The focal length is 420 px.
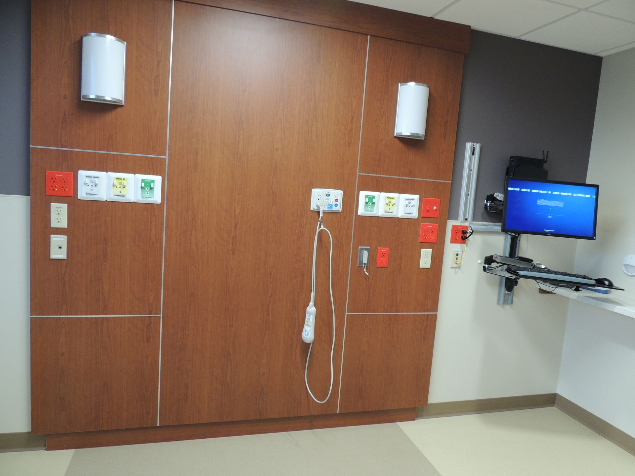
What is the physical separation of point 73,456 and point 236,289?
1.21 meters

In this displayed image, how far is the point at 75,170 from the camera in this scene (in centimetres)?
211

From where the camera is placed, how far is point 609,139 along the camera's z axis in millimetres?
2947

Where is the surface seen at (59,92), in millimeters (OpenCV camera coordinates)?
(-1263, -710, 2055)

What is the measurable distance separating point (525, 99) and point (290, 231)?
1.87 metres

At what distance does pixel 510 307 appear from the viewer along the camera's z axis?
302 centimetres

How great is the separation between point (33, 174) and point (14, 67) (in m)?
0.52

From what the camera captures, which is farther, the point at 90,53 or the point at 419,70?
the point at 419,70

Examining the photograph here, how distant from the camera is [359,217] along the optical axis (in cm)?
255

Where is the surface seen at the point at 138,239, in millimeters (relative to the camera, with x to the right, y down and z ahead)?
(-949, 8, 2225)

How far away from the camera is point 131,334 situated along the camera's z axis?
2279mm

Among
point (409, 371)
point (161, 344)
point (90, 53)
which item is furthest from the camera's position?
point (409, 371)

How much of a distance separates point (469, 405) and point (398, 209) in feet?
5.11

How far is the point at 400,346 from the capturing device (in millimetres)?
2744

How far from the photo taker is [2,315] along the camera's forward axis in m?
2.15

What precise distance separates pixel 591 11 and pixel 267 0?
5.75ft

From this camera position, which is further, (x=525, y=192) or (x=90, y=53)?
(x=525, y=192)

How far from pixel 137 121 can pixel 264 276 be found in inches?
41.9

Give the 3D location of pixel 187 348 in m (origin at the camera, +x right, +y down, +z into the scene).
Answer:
(-0.73, 0.63, 2.37)

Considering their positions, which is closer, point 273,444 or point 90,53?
point 90,53

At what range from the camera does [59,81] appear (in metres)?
2.05

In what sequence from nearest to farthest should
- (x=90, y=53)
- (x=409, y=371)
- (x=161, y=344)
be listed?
(x=90, y=53) < (x=161, y=344) < (x=409, y=371)

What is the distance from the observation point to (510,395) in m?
3.12
